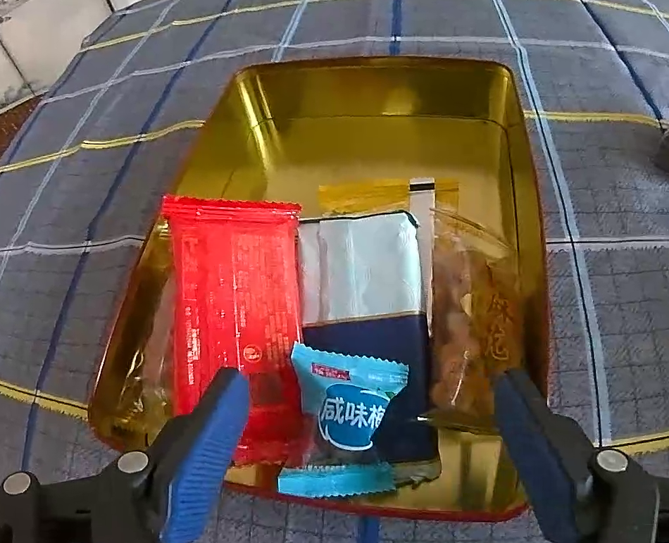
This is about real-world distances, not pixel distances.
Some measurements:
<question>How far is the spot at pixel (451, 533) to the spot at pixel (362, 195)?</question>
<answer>Straight line: 16.6 cm.</answer>
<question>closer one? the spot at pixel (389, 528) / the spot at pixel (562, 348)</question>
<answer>The spot at pixel (389, 528) sits closer.</answer>
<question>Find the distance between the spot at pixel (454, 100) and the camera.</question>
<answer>Somewhere near 25.2 cm.</answer>
